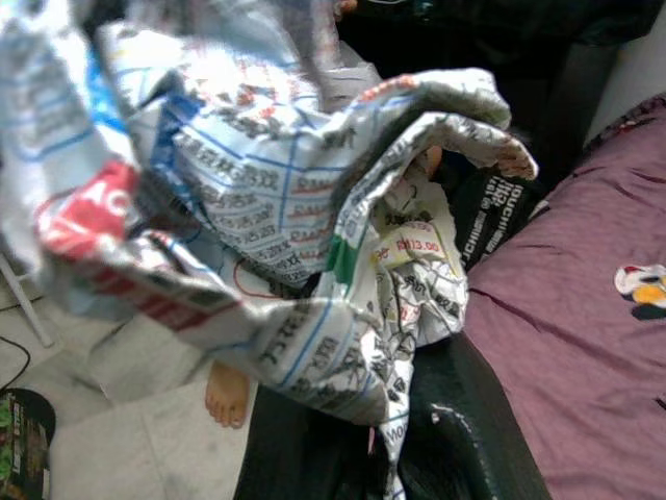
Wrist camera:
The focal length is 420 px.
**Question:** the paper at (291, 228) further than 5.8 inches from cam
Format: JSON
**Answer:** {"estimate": false}

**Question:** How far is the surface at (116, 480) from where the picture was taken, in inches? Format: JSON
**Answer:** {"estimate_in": 32.8}

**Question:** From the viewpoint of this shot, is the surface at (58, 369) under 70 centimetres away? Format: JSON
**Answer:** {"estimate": false}

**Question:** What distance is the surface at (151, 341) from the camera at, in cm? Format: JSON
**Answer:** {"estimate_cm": 106.5}

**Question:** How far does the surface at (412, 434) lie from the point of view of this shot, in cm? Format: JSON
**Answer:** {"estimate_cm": 6.1}

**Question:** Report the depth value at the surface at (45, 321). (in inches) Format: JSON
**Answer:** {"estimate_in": 44.3}

